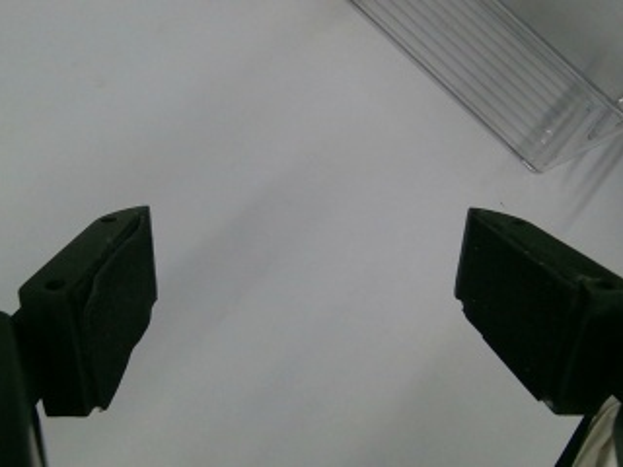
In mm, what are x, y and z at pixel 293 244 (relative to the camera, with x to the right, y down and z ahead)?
(-12, 6, 252)

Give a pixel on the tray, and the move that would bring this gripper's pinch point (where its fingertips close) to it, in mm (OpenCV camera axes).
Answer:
[569,107], offset (195, -103, 223)

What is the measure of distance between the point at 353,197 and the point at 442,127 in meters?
0.090

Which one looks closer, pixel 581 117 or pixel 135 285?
pixel 135 285

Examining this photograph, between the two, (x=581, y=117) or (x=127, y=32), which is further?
(x=581, y=117)

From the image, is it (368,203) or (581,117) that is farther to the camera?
(581,117)

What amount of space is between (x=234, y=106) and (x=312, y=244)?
10.2 cm

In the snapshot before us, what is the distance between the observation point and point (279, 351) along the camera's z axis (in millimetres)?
233

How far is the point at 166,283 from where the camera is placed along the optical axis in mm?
226

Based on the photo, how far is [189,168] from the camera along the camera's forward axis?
24.8 centimetres

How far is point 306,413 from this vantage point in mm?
228

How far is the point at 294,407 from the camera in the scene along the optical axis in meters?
0.227

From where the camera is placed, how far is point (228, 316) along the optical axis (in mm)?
231

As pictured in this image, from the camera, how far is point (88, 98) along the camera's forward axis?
24.3 cm

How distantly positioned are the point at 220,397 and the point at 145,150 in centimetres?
14.7

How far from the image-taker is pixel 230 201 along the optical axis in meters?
0.249

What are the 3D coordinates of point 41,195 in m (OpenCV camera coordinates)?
(-0.149, -0.021, 0.221)

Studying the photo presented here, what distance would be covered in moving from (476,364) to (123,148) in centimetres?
24.7
